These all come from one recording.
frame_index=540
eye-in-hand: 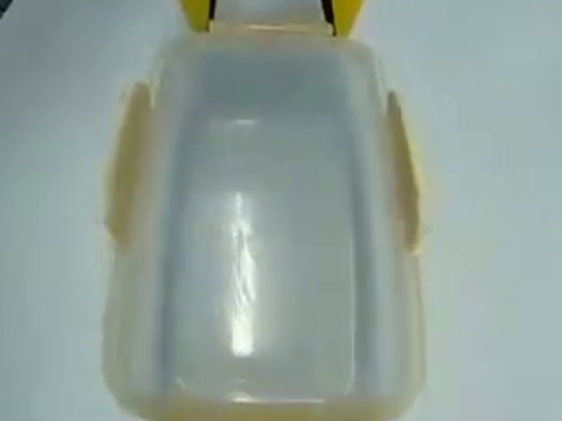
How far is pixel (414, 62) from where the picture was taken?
28.2 cm
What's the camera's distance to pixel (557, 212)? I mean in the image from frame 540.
23.5 cm
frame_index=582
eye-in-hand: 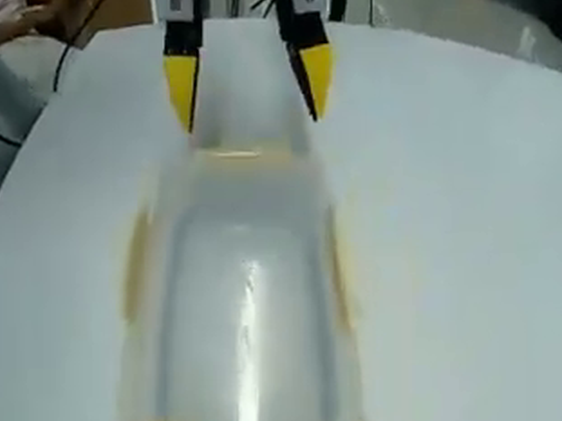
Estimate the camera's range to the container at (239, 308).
25.2 cm
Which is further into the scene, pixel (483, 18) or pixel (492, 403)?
Pixel (483, 18)
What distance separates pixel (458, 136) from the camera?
39.9 cm
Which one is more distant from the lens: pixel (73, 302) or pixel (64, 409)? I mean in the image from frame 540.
Pixel (73, 302)
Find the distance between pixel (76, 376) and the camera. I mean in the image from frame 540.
16.5 cm
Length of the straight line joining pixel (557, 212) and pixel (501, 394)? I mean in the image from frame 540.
14.6 cm
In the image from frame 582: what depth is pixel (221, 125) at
37.2 cm
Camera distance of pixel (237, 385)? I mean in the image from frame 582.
21.7 cm
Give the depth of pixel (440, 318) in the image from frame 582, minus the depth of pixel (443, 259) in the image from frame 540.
4.6 cm
